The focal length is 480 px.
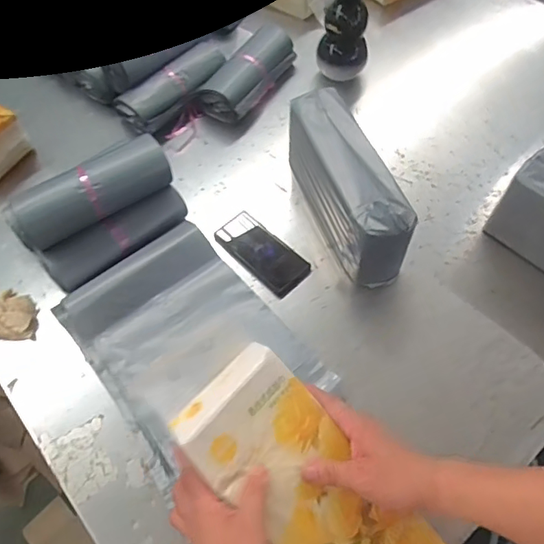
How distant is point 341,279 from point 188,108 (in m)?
0.489

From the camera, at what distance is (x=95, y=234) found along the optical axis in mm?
750

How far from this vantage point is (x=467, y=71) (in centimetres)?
105.5

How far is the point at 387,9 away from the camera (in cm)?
118.4

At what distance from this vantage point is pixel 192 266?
762 millimetres

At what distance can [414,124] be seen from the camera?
3.203ft

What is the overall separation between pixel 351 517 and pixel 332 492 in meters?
0.032

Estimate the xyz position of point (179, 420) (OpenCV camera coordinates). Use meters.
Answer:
(-0.094, 0.152, 0.489)

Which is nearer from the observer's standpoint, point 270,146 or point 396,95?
point 270,146

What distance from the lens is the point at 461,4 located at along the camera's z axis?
47.26 inches

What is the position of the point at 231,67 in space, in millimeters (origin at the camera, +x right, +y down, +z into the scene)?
(-79, -404, 945)

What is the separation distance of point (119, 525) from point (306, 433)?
0.969ft

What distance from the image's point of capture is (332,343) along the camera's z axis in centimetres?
71.6

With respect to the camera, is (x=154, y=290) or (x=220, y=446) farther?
(x=154, y=290)

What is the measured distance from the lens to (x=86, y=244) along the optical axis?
74.4 cm

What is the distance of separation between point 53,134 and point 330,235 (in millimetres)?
686

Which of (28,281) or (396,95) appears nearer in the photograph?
(28,281)

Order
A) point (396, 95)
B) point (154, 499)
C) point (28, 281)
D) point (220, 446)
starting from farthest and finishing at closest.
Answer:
point (396, 95), point (28, 281), point (154, 499), point (220, 446)

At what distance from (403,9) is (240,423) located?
1.173m

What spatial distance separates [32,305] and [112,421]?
0.241 meters

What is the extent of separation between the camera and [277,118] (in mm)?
977

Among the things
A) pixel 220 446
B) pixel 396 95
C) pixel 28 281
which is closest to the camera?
pixel 220 446

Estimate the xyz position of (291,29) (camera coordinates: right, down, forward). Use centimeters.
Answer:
(4.8, -59.1, 116.8)
